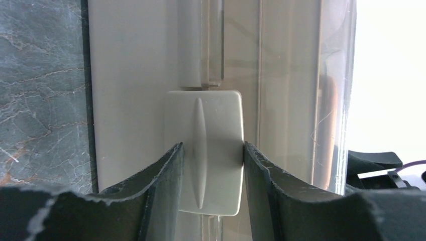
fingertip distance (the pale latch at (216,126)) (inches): 0.6
